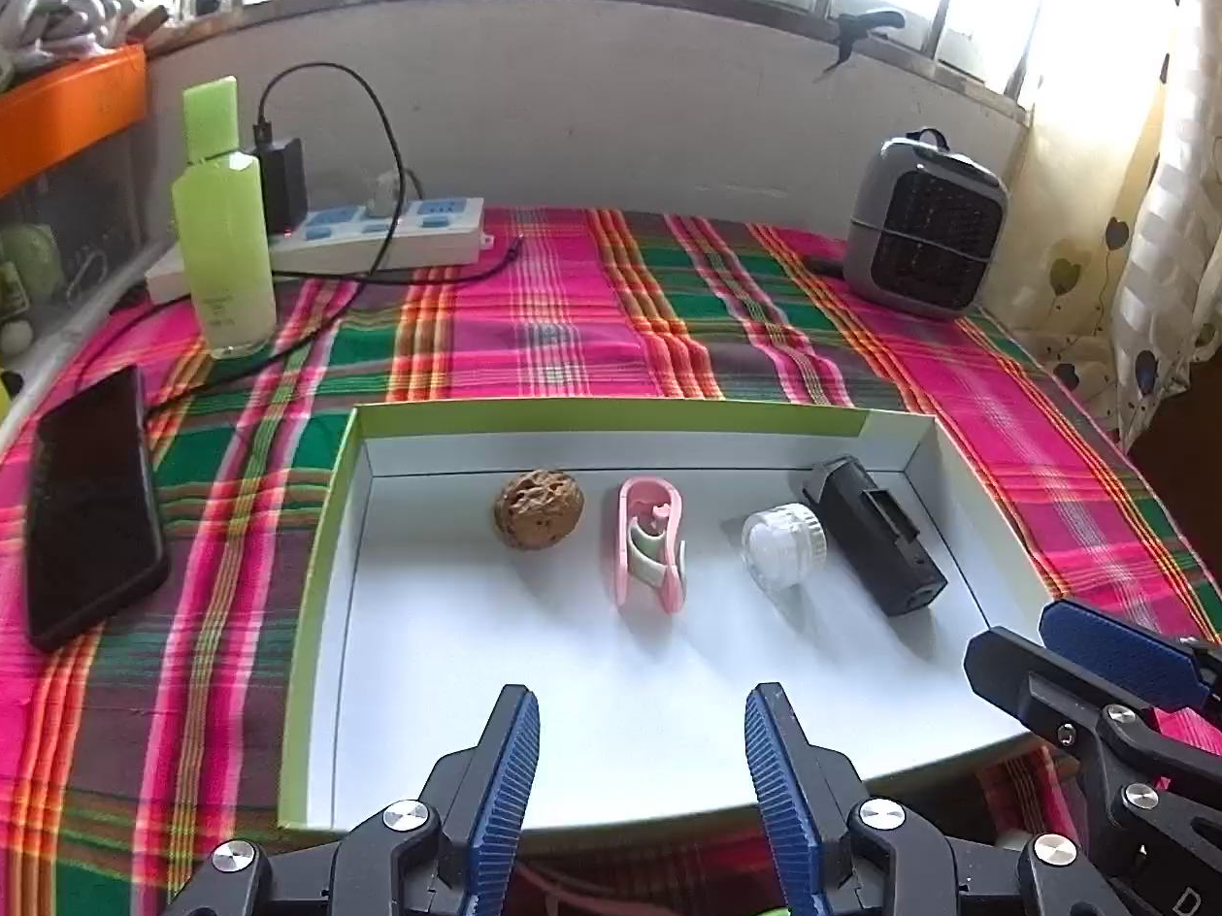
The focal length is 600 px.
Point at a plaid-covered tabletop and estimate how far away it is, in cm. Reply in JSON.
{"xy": [543, 343], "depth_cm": 28.4}
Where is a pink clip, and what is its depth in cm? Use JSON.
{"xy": [648, 557], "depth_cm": 19.8}
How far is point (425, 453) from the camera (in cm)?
21.0
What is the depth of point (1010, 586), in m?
0.198
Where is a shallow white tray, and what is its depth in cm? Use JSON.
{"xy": [319, 588], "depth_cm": 14.9}
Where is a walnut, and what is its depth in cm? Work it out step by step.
Location: (538, 509)
Edge pixels: (497, 530), (580, 488)
Size in pixels = √((580 − 497)² + (530 − 488)²) = 93 px
True size ≈ 3.0 cm
Depth = focal length × true size / size in pixels = 600 × 3.0 / 93 = 19.4 cm
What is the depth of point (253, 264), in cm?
23.6
